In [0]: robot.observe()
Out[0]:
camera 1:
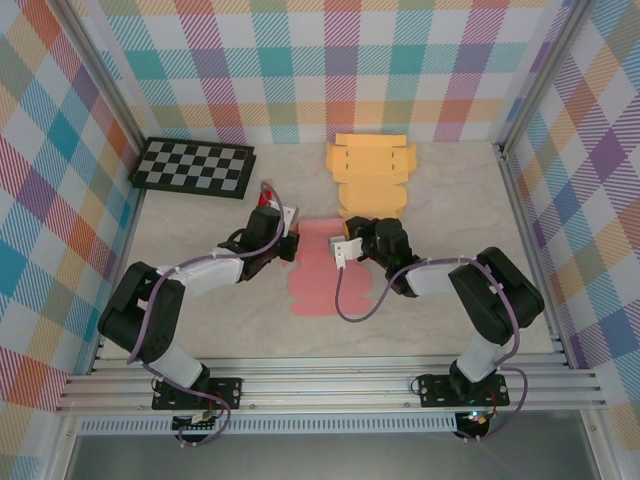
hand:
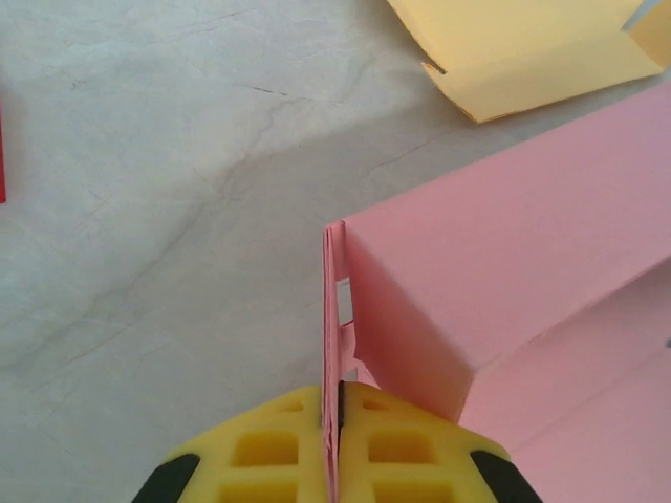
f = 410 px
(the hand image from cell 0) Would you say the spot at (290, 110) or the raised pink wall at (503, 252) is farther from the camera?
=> I'd go with the spot at (290, 110).
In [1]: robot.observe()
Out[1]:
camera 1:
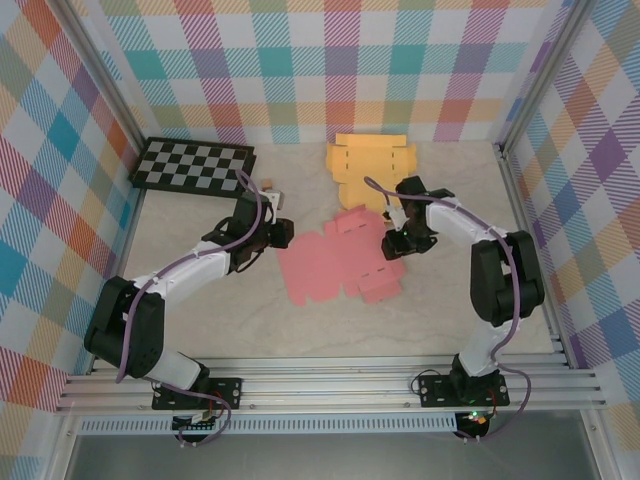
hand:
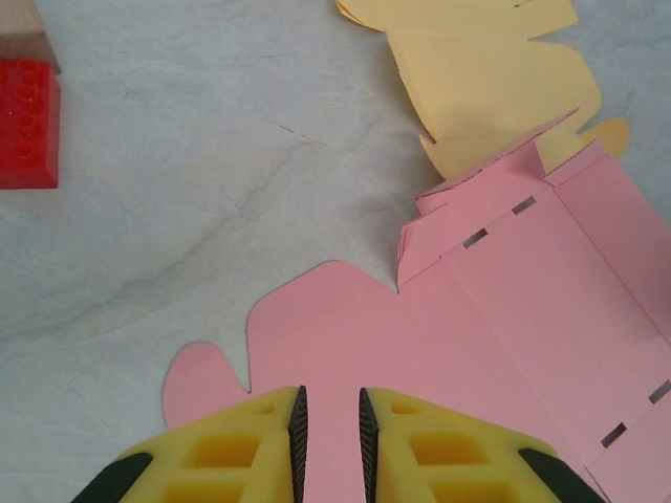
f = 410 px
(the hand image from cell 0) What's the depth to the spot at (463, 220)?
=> It's 8.3cm away.
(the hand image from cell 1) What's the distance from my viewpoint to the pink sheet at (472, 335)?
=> I'd estimate 25.0cm.
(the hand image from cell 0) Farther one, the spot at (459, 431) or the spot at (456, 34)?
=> I think the spot at (456, 34).
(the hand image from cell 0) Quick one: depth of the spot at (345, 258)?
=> About 9.1cm.
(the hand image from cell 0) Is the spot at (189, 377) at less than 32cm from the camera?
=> Yes.
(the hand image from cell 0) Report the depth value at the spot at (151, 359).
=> Approximately 16.5cm.
